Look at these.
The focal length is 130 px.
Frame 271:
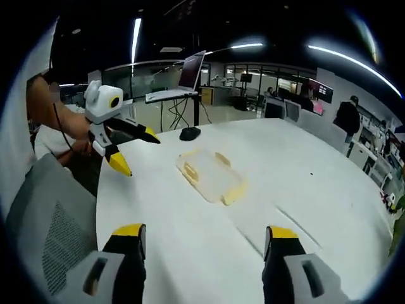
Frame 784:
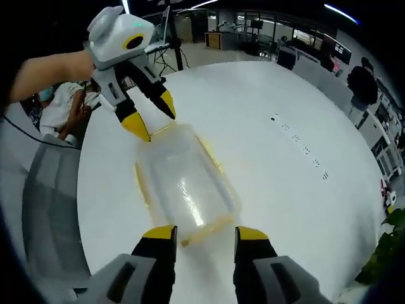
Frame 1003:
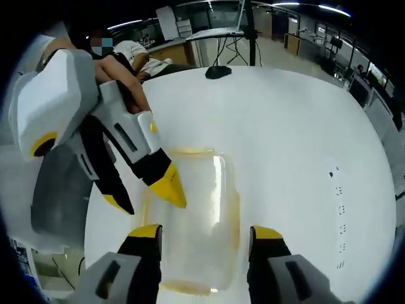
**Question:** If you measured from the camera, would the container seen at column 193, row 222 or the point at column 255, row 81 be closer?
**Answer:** The container seen at column 193, row 222.

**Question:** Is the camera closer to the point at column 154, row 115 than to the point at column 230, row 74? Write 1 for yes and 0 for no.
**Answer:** 1

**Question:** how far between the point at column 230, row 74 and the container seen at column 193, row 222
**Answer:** 47.8 cm.

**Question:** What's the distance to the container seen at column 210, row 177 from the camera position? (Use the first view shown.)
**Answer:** 32.2 cm.

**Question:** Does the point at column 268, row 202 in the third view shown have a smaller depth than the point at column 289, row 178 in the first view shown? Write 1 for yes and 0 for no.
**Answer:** 1

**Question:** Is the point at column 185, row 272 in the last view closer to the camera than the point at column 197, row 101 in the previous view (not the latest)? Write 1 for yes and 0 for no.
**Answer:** 1

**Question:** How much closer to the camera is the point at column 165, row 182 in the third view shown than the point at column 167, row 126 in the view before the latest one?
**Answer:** 22.3 cm.

